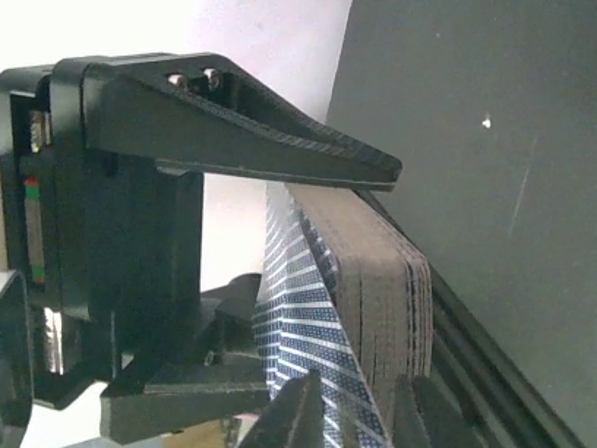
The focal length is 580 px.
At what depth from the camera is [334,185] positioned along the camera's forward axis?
0.492 feet

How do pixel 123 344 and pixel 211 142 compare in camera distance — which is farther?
pixel 123 344

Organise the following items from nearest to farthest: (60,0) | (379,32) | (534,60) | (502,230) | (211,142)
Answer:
(211,142) < (534,60) < (502,230) < (379,32) < (60,0)

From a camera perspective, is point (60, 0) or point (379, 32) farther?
point (60, 0)

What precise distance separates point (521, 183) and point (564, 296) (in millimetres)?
68

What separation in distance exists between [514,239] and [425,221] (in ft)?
0.32

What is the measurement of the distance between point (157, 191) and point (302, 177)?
4.9cm

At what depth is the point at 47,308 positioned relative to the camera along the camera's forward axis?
165 millimetres

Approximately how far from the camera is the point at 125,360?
0.18 metres

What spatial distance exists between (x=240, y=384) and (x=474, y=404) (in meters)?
0.23

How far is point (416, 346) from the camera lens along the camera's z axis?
4.37 inches

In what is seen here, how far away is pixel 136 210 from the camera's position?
0.548ft

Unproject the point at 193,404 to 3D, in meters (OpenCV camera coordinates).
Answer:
(-0.030, 0.053, 0.172)

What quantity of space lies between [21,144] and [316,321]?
0.304 feet

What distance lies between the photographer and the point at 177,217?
7.18 inches

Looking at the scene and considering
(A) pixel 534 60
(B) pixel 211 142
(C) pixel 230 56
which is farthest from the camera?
(C) pixel 230 56

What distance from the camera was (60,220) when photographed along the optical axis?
0.15m

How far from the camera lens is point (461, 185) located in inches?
14.51

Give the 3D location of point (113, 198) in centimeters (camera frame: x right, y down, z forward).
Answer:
(-5.0, -0.7, 15.9)

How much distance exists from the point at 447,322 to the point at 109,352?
0.861 ft

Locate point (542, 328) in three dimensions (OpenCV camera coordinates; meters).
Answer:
(0.130, 0.056, 0.298)

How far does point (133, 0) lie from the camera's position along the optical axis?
554 millimetres
